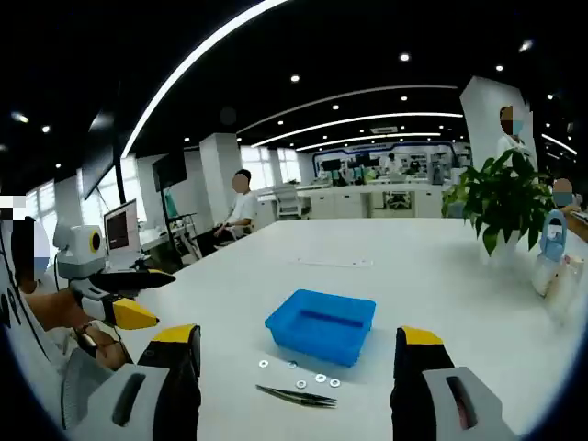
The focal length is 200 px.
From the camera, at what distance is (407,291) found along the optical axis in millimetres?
386

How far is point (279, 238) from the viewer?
942 mm

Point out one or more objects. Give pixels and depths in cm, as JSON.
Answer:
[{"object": "container", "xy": [321, 322], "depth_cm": 35.0}]

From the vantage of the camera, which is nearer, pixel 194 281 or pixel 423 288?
pixel 423 288

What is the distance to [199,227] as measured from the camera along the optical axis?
169.49 inches

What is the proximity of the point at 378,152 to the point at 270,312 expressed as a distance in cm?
589.8

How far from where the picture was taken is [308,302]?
0.39 m

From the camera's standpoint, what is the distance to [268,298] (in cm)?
46.8

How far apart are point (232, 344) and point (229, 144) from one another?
14.304ft

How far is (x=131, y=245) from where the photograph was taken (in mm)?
606

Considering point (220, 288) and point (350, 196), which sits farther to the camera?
point (350, 196)

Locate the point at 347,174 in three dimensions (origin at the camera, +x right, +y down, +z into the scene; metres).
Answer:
(1.473, -1.732, 5.279)

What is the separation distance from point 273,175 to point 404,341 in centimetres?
600.6

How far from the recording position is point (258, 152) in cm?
550.6

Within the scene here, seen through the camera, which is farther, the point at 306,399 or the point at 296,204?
the point at 296,204

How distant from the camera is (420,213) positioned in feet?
7.30

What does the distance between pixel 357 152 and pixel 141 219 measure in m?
6.00

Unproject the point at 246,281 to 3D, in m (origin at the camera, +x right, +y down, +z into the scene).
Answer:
(-0.153, 0.145, 0.567)
